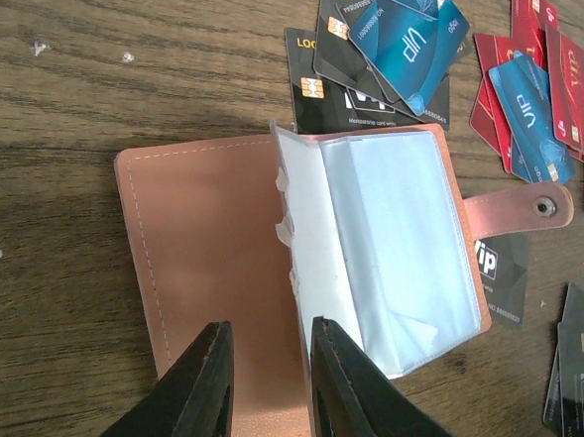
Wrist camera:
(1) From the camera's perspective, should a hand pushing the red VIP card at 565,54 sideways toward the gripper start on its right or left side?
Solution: Right.
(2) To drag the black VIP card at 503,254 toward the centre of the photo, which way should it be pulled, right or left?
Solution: Left.
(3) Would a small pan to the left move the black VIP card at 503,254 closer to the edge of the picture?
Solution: Yes.
